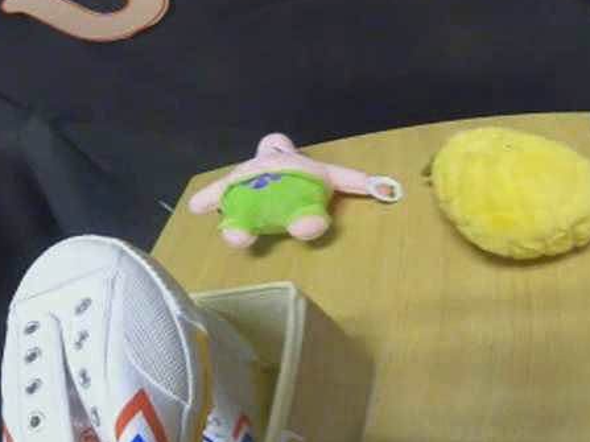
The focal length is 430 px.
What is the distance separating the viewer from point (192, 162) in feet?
2.907

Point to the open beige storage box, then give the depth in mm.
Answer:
(306, 389), 215 mm

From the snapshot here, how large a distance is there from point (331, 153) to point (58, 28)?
0.522 meters

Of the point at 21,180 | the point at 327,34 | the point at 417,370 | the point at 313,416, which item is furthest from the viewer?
the point at 21,180

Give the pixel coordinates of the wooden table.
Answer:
(537,416)

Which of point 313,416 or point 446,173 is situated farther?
point 446,173

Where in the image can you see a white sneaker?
(102,363)

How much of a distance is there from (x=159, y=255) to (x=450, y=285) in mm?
482

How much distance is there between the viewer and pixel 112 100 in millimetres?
764

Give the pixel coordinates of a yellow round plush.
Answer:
(518, 191)

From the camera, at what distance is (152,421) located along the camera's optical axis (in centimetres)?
10.0

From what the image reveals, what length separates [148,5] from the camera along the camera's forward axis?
0.579 meters

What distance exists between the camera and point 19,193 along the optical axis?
819mm

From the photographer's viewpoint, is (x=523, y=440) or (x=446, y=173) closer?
(x=523, y=440)

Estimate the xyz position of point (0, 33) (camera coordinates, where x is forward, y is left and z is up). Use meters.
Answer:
(0.615, 0.489, 0.457)

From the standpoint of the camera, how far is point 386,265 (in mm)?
444

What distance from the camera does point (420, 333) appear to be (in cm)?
36.7

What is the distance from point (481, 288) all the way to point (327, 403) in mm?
206

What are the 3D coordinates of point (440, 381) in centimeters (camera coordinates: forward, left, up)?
(32.5, -12.8, -14.0)

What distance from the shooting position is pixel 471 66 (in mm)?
564

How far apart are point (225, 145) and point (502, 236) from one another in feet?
1.975
